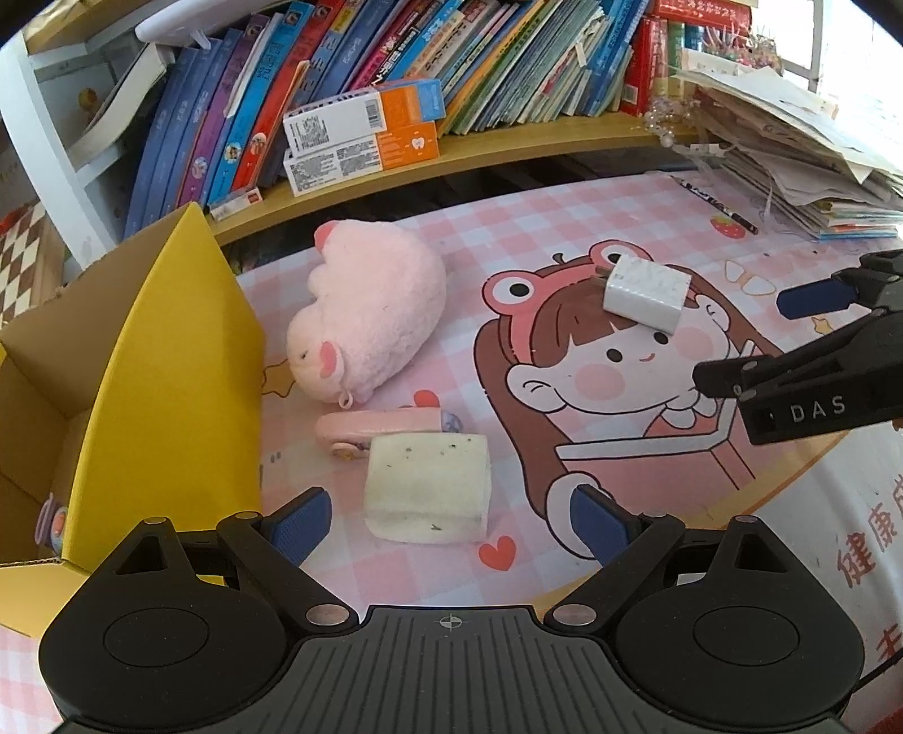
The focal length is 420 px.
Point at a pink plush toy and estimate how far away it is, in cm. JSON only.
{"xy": [367, 317], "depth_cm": 20.6}
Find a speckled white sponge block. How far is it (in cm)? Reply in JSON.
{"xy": [426, 487], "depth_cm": 16.8}
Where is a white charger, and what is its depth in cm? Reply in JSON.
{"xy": [647, 294], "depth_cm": 23.2}
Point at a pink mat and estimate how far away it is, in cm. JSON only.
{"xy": [565, 226], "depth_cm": 33.1}
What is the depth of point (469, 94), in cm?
36.5
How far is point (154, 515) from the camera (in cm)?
11.4
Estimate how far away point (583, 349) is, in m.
0.245
